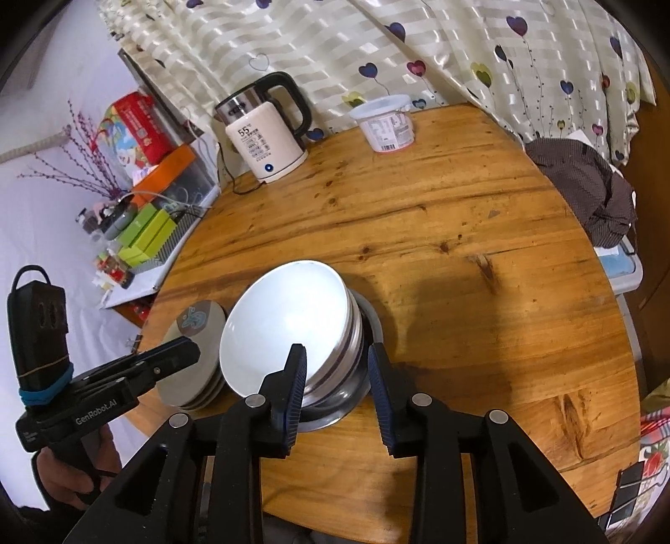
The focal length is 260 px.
Please compare the surface at 398,127 and the surface at 451,327 and say which is nearer to the camera.
the surface at 451,327

Range to the surface at 469,373?
~16.9 centimetres

Quick one: the surface at 155,267 or the surface at 318,422, which is farther out from the camera?
the surface at 155,267

Which one is closer to the lens, the surface at 409,284 or the surface at 529,298, in this image?
the surface at 529,298

